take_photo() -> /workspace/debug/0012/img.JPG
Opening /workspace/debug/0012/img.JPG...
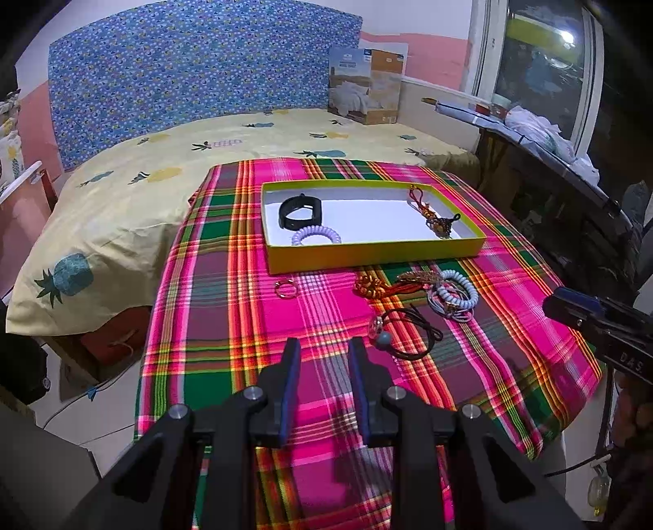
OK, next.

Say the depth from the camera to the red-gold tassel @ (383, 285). The camera is 0.238 m from the red-gold tassel @ (383, 285).
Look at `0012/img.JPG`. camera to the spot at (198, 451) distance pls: The spot at (198, 451) sits about 0.060 m away.
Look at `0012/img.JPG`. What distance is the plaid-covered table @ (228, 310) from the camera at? I'd say 0.205 m.
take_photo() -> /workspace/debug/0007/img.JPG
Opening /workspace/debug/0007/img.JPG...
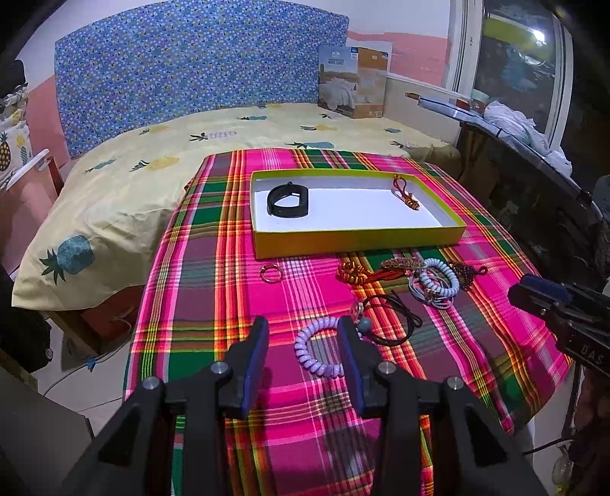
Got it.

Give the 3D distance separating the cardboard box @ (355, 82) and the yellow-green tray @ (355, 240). Roughly 1.417 m.
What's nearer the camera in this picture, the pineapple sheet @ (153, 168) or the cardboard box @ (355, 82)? the pineapple sheet
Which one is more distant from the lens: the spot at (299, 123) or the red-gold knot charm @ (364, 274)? It's the spot at (299, 123).
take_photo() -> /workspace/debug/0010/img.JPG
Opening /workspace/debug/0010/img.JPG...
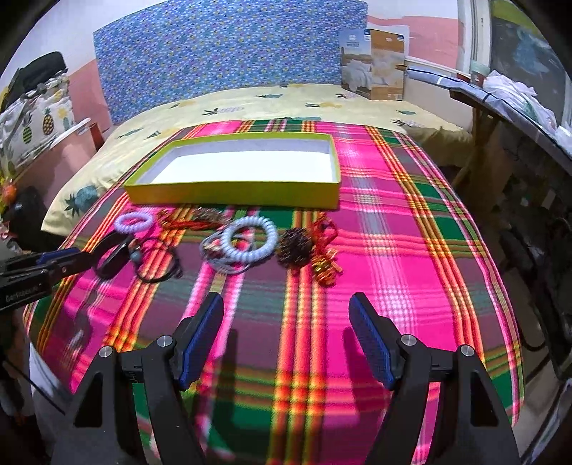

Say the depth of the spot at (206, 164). Approximately 0.315 m.
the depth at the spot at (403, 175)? The spot at (403, 175) sits about 0.287 m away.
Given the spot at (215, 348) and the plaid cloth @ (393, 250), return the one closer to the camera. Should be the spot at (215, 348).
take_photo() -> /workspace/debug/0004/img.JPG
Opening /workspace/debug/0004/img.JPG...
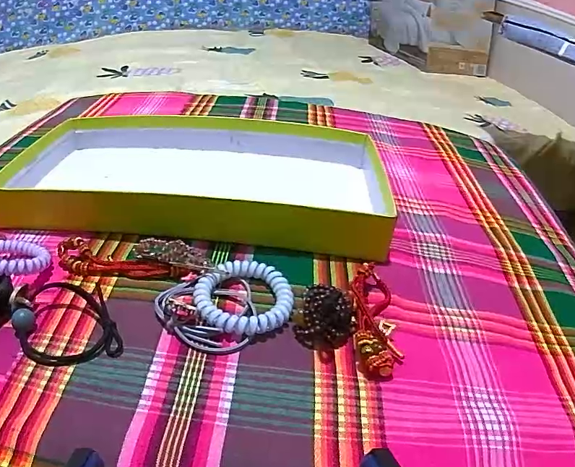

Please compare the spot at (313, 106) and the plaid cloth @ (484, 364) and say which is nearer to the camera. The plaid cloth @ (484, 364), by the look of it.
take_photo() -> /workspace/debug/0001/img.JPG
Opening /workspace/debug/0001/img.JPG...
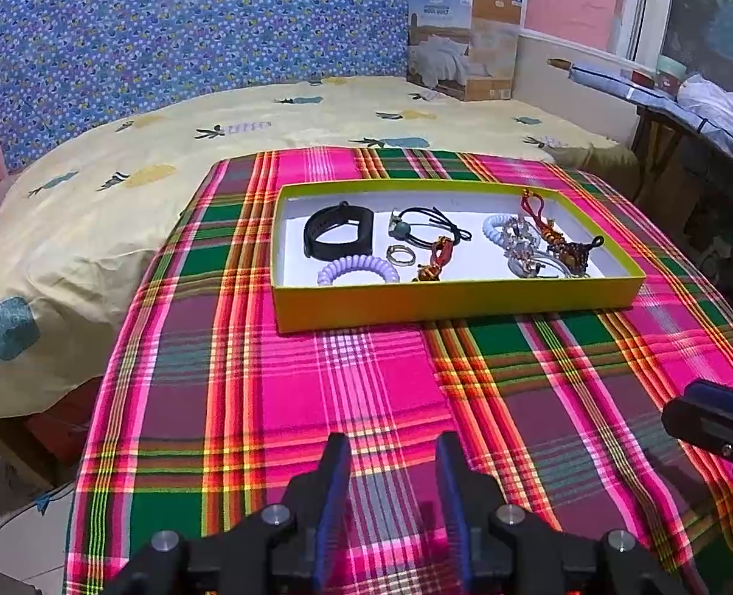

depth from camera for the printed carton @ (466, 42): 1.166 m, roughly.
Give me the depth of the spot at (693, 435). The spot at (693, 435) sits about 0.104 m away.
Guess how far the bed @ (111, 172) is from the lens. It's 0.663 m away.
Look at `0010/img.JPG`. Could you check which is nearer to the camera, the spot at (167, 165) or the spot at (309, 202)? Should be the spot at (309, 202).
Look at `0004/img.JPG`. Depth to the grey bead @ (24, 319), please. Around 0.194 m.
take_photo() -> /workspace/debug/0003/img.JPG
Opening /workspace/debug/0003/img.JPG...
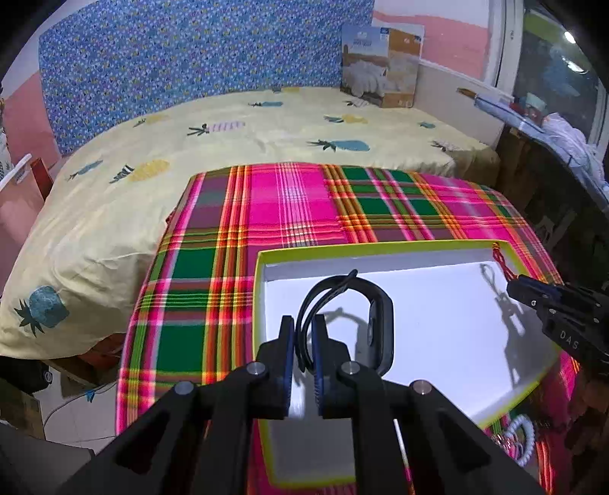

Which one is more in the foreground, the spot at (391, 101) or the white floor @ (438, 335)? The nearer one is the white floor @ (438, 335).
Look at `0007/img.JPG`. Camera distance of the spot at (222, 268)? Close to 0.221 m.
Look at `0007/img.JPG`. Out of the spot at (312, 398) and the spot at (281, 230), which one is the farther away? It's the spot at (281, 230).
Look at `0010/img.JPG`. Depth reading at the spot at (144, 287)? Roughly 0.166 m.
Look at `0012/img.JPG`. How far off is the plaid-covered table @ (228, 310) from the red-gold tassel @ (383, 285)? The distance is about 0.145 m.
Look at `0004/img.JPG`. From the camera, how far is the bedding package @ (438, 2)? I'd estimate 1.289 m.
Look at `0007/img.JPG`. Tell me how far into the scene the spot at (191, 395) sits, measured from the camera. That's 0.061 m.
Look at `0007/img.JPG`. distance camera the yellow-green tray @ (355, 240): About 0.238 m.
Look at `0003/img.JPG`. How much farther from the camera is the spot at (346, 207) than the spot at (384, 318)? By about 0.135 m.
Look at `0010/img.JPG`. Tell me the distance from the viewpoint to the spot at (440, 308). Close to 0.144 m.
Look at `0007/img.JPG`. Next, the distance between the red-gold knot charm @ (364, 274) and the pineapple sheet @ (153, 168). Looks like 0.684 m.
